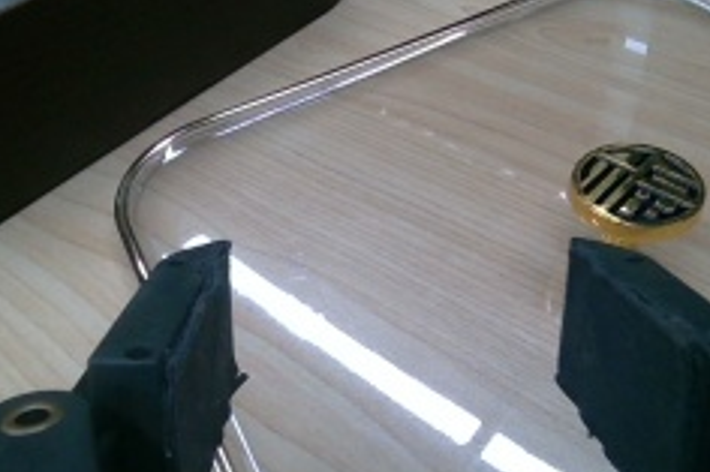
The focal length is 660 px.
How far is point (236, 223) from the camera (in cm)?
21.4
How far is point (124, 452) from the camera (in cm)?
6.9
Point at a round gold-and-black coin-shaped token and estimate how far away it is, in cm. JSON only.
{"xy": [636, 187], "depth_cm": 16.7}
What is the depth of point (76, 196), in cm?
23.2
